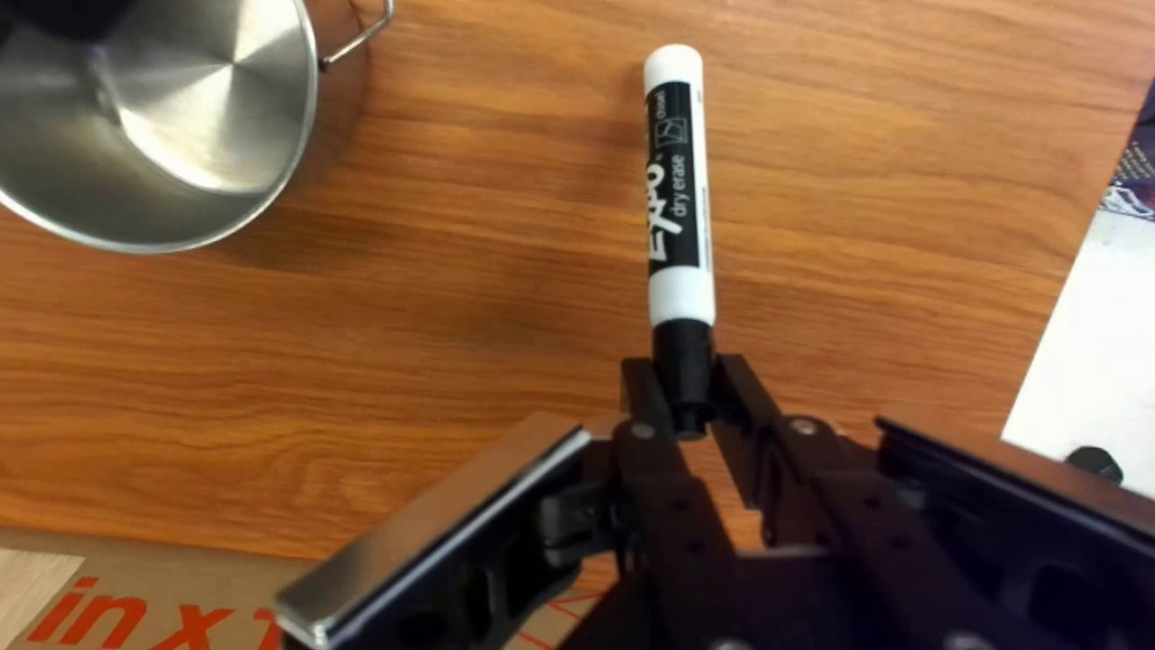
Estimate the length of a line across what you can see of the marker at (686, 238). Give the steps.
Actual span ≈ 1.6 cm
Edges: (649, 239), (709, 238)
Apparent span = √((709 − 649)² + (239 − 238)²) = 60 px
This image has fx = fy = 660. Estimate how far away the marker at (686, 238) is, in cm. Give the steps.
Distance = focal length × actual span ÷ apparent span = 660 × 1.6 ÷ 60 = 17.6 cm
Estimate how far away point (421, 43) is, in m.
0.222
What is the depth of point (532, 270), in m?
0.251
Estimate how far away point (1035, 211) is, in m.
0.248
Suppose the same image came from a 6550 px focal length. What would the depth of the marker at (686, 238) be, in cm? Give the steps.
Distance = focal length × actual span ÷ apparent span = 6550 × 1.6 ÷ 60 = 174.7 cm
